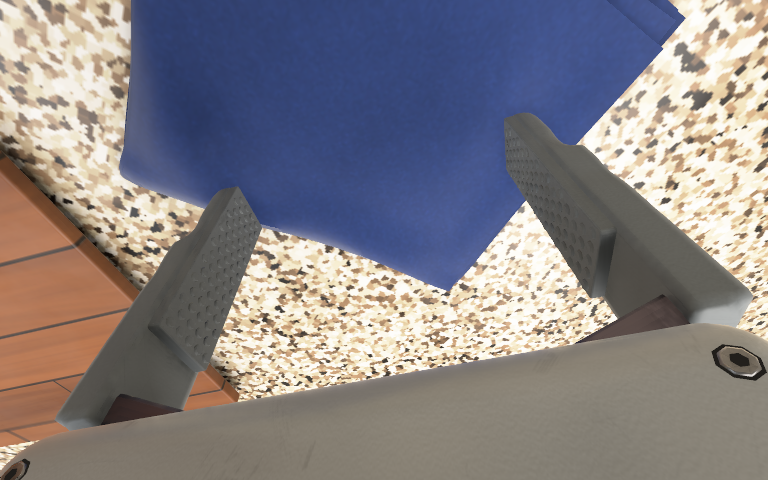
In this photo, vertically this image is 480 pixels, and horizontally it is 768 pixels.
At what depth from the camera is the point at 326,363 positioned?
29.4 centimetres

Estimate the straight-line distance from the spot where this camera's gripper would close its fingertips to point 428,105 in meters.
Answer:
0.048

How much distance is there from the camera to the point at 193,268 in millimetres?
107

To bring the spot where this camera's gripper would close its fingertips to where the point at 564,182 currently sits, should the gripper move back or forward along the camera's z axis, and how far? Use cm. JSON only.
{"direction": "back", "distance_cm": 5.2}

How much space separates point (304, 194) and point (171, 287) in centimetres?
9.8

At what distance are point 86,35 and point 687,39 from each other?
250 millimetres

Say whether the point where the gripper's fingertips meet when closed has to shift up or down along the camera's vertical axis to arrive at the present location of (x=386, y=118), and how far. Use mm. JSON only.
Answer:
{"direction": "up", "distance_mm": 31}

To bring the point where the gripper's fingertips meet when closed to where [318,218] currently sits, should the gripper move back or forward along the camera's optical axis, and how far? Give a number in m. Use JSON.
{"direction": "forward", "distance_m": 0.052}

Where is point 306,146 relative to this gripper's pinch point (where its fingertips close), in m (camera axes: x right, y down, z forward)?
(-0.033, -0.020, 0.029)

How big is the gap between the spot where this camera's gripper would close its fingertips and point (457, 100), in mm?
57

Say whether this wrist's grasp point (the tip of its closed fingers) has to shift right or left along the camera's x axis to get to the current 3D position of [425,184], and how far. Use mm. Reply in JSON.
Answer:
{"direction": "right", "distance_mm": 27}

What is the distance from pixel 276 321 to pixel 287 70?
172 mm

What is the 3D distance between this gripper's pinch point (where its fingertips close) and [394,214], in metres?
0.058

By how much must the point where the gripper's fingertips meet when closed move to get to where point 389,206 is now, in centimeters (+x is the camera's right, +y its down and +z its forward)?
(0.8, 0.6, 5.3)

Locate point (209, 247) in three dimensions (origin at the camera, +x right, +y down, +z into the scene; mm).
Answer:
(-57, 2, 117)

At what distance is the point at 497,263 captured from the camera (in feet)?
0.763

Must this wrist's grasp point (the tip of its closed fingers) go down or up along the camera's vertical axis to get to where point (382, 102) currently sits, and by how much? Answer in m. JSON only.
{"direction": "up", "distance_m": 0.037}

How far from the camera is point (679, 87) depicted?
16.8cm

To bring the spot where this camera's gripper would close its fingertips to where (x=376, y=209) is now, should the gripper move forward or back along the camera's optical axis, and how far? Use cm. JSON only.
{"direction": "forward", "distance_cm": 5.3}

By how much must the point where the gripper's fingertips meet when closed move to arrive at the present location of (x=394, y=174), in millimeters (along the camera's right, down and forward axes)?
(10, -9, 41)
